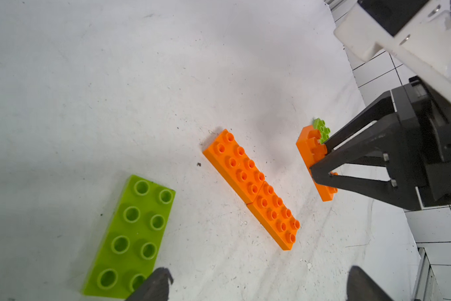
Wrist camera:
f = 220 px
[request] Hey, the place where the orange brick at 235,166 is: how would the lime-green studded plastic brick at 127,256 have to move to get there, in the camera's left/right, up/down and forward/back?
A) 5.7 cm left, 4.3 cm up, 7.3 cm forward
B) 5.7 cm right, 4.3 cm up, 7.3 cm forward
C) 5.7 cm right, 4.3 cm down, 7.3 cm forward
D) 5.7 cm left, 4.3 cm down, 7.3 cm forward
[reply] B
[request] Is the orange brick at 235,166 too wide for gripper fingers that max out at 8 cm?
A) No
B) Yes
[reply] A
[request] Considering the gripper fingers open to 7.2 cm, is the lime-green studded plastic brick at 127,256 too wide to fit between them?
A) No
B) Yes
[reply] A
